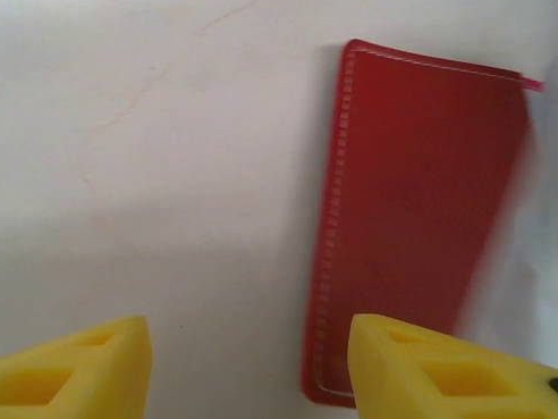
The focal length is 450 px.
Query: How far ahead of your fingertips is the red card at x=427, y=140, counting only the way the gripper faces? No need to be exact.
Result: 6 centimeters
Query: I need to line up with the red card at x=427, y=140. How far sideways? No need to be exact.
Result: 6 centimeters right
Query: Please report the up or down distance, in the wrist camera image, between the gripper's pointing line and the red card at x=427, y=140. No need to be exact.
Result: 2 centimeters up
